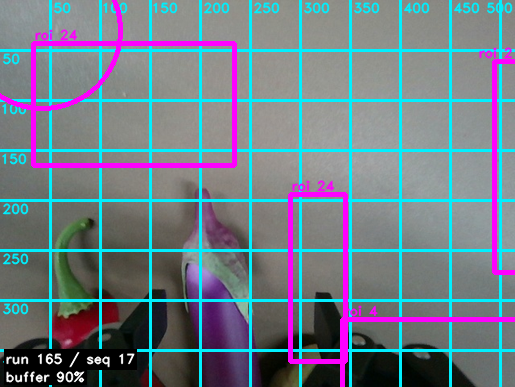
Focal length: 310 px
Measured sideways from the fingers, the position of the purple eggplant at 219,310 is 0.4 inches left.
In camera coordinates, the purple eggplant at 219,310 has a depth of 6.3 inches.
